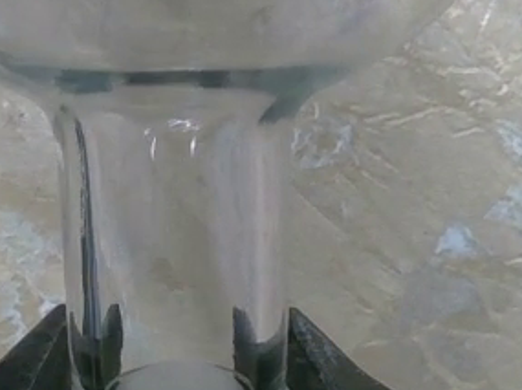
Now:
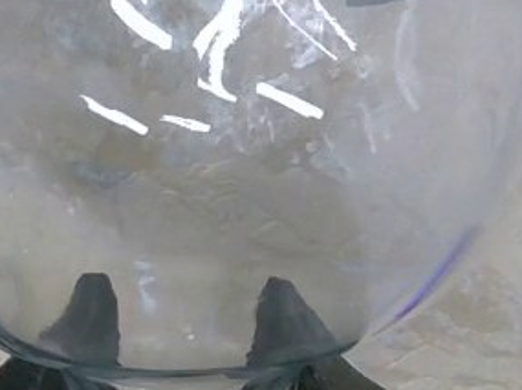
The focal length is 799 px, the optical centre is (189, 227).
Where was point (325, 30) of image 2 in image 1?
out of view
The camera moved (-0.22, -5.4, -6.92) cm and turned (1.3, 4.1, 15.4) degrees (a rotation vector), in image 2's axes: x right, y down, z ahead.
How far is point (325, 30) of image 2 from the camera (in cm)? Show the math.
In image 1: out of view, so can't triangulate
Estimated depth ≈ 21.8 cm
